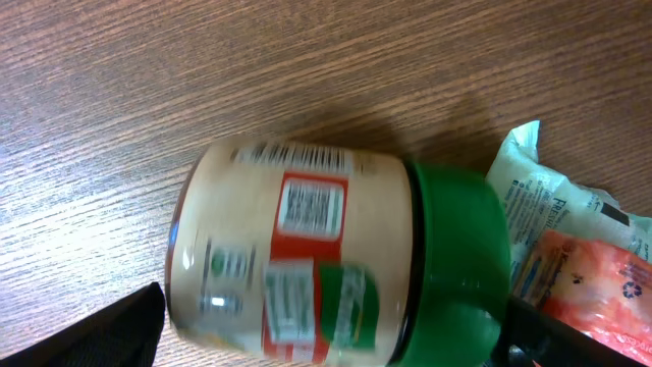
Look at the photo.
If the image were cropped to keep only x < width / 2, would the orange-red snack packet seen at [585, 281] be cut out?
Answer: yes
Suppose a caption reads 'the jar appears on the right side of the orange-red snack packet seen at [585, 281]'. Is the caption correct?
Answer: no
